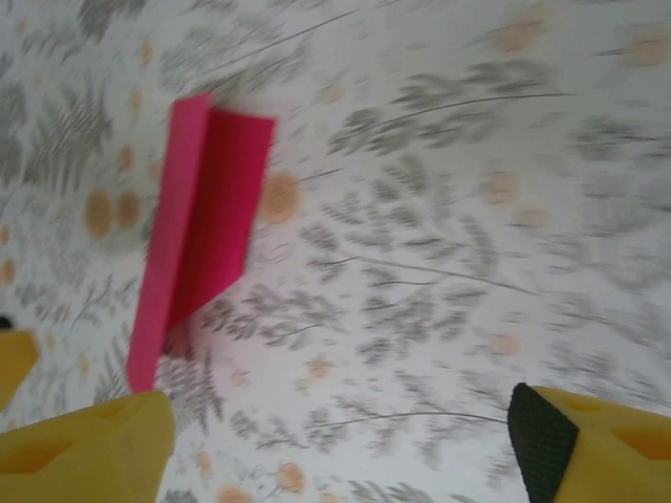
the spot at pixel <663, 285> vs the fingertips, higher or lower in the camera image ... higher
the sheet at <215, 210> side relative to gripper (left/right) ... left
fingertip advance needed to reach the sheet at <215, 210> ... 17 centimeters
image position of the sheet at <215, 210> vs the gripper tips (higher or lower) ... higher
